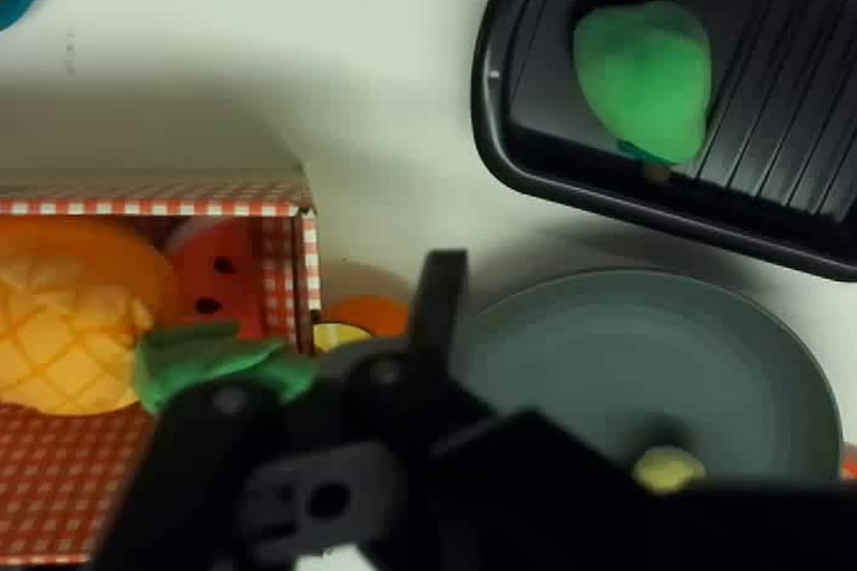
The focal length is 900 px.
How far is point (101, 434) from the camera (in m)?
0.466
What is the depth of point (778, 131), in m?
0.461
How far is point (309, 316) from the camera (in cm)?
37.6
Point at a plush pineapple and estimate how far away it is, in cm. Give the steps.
Location: (50, 291)
Edges: (31, 405), (69, 216)
Span in the image = √((69 − 31)² + (405 − 216)²) = 193 px
Physical span ≈ 7.6 cm
Depth = focal length × physical span ÷ span in the image = 900 × 7.6 ÷ 193 = 35.4 cm
